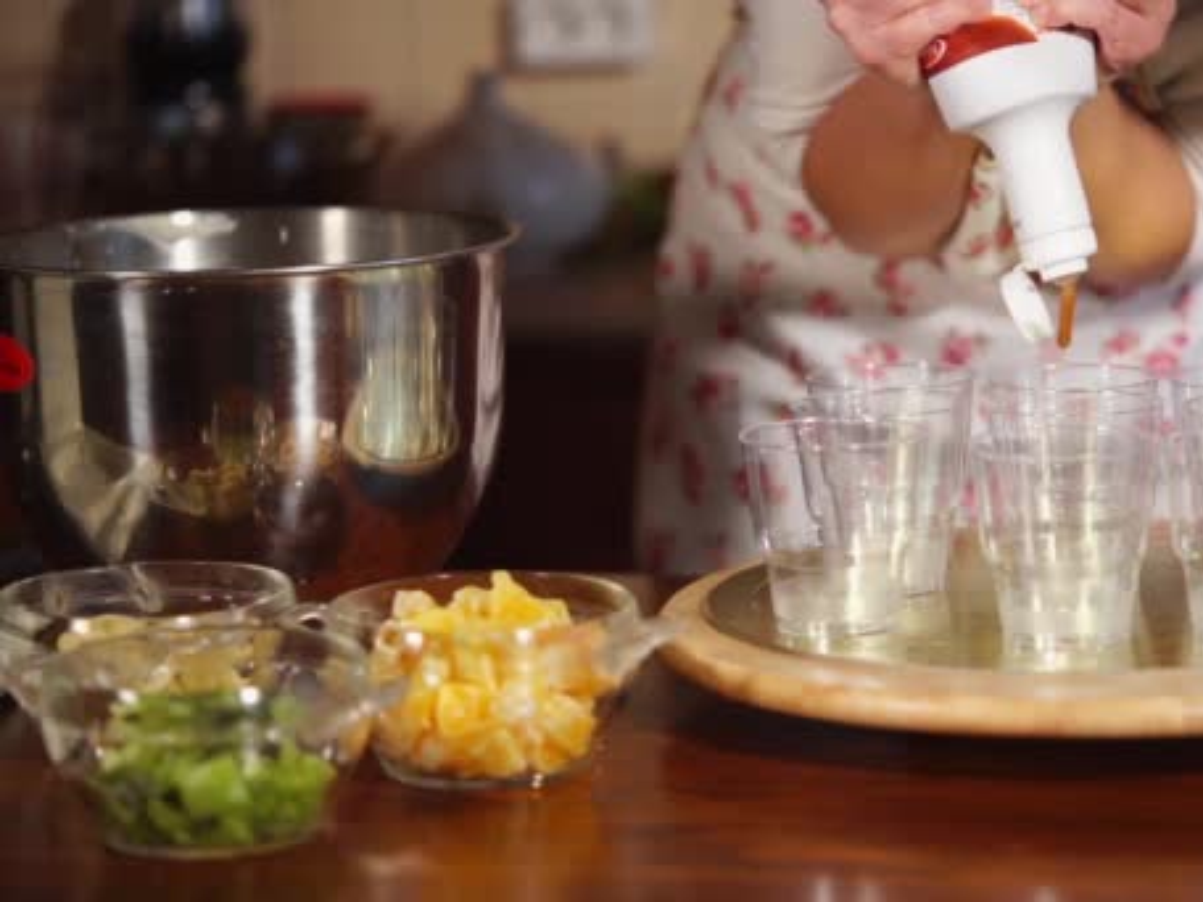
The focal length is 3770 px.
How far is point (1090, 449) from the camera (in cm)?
161.3
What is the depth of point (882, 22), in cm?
165.3
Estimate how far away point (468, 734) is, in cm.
151.1
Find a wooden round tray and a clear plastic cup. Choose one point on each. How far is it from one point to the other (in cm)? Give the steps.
Wooden round tray: pixel (1154, 689), depth ≈ 152.7 cm
Clear plastic cup: pixel (1067, 528), depth ≈ 161.9 cm
Gap in the image plane ≈ 7.0 cm
Depth gap = 161.9 - 152.7 = 9.2 cm
Total distance = √(gap in the image plane² + depth gap²) = √(7.0² + 9.2²) = 11.6 cm
